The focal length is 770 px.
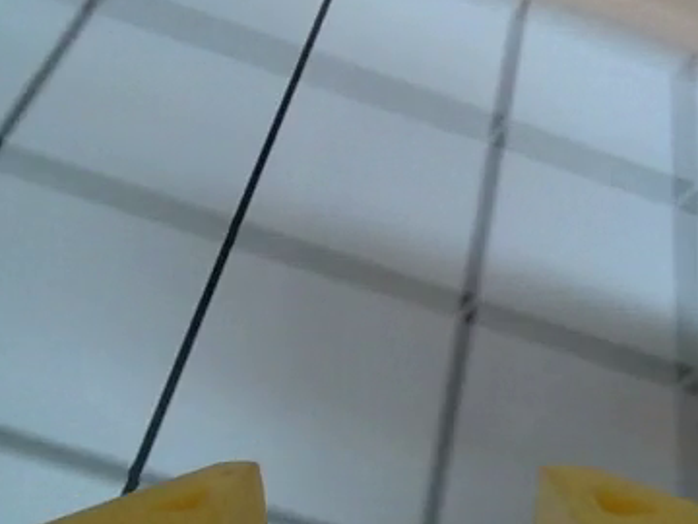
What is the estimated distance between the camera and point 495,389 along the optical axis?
0.983ft

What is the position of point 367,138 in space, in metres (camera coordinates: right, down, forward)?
(0.009, -0.057, 0.349)

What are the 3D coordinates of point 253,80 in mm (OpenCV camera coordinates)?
(-44, -84, 353)

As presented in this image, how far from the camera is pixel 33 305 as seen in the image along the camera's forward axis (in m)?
0.279

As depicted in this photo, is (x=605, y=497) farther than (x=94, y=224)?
No

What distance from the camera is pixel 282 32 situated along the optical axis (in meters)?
0.372

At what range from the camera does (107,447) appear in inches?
10.27

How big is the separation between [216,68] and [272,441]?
0.174 metres

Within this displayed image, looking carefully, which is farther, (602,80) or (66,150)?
(602,80)

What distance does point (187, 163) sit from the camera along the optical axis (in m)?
0.323

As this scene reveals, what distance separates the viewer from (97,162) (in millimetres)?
314

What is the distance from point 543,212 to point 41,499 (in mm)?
233

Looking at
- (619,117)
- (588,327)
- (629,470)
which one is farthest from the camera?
(619,117)

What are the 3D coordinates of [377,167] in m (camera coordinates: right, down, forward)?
(0.013, -0.042, 0.342)

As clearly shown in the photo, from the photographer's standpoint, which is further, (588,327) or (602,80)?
(602,80)

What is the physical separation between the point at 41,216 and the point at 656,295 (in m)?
0.260

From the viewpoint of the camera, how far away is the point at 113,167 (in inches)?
12.37

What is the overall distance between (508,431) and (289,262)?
0.107 metres

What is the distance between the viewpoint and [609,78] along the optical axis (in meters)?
0.406

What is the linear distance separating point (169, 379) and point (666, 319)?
0.694 feet

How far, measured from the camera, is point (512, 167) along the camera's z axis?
1.177 feet

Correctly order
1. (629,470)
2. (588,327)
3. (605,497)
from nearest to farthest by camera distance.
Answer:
(605,497) → (629,470) → (588,327)

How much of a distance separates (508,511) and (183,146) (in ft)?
0.638
